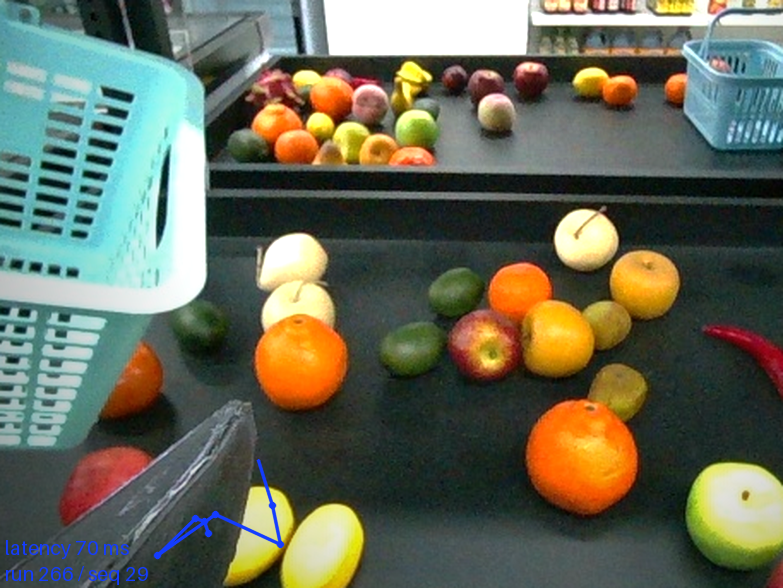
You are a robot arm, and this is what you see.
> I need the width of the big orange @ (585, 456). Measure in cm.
9.7
